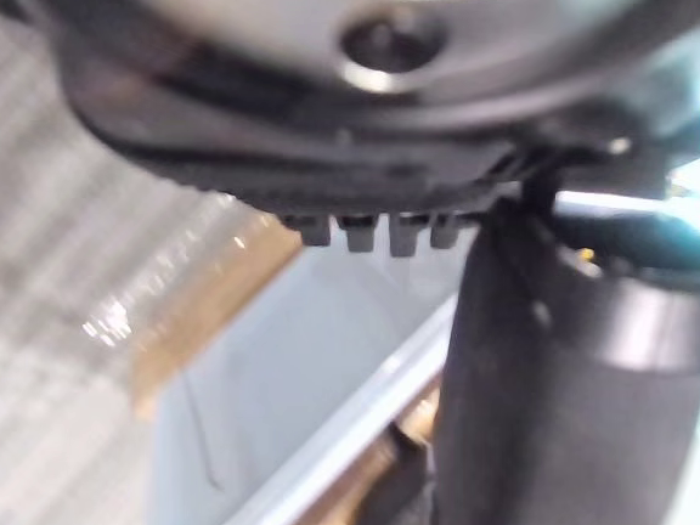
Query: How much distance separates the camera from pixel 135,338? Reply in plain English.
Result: 32.1 inches or so.
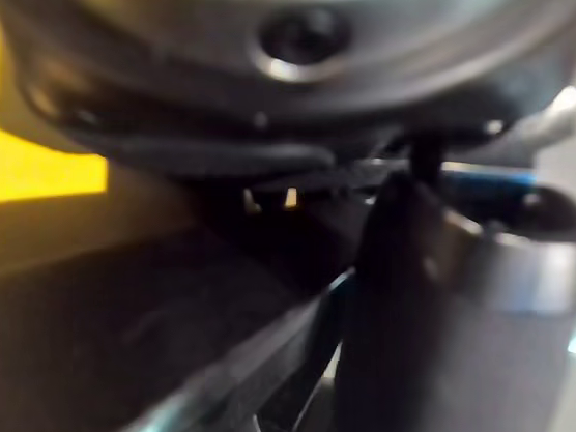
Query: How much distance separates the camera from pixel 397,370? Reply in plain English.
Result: 2.4 inches or so.
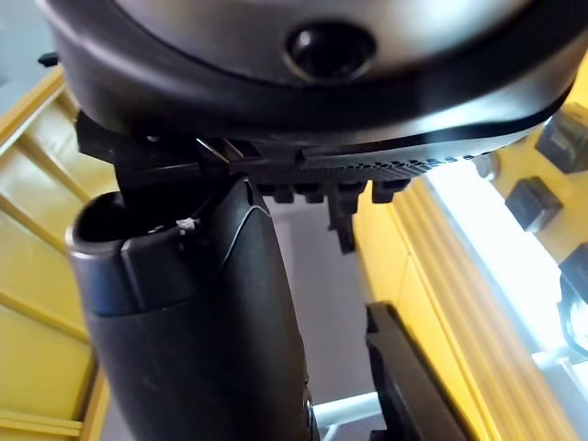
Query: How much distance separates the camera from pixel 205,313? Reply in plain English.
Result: 2.2 inches or so.
